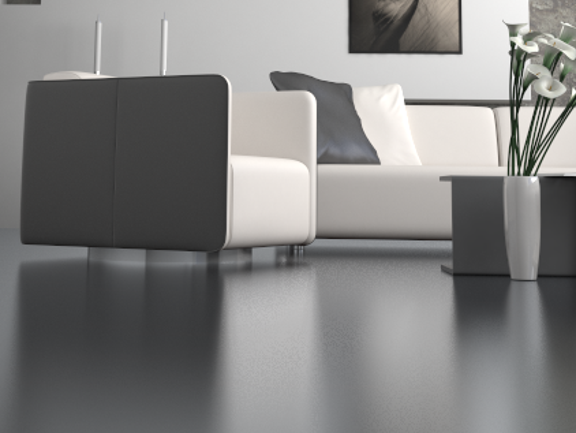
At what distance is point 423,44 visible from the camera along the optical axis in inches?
311

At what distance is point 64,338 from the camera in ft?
6.95

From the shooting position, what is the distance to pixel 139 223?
4.34m

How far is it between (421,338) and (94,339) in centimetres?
57

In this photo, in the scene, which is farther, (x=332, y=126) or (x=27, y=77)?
(x=27, y=77)

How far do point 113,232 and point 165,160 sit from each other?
0.33 meters

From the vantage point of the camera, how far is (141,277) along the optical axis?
3.60 m

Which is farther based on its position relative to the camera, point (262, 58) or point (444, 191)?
point (262, 58)

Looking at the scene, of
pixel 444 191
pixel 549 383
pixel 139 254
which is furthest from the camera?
pixel 444 191

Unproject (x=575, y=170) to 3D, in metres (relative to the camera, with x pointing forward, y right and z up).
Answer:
(5.51, 1.29, 0.21)

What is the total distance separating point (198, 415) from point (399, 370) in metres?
0.47

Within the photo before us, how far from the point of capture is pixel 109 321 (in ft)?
7.85

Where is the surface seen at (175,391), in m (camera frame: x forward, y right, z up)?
(1.59, -0.14, -0.22)

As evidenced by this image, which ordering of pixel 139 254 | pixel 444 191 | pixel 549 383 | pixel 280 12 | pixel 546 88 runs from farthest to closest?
pixel 280 12 → pixel 444 191 → pixel 139 254 → pixel 546 88 → pixel 549 383

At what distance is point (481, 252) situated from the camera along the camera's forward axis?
13.0 ft

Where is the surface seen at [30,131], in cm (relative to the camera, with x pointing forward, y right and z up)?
(455, -97, 31)

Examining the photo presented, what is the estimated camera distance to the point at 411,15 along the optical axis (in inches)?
311

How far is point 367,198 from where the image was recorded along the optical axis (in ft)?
18.0

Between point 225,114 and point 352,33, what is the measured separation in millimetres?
3869

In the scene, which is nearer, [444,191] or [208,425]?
[208,425]

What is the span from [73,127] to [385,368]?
2.84m

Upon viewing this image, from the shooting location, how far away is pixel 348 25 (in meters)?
7.91

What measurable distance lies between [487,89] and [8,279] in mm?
5012
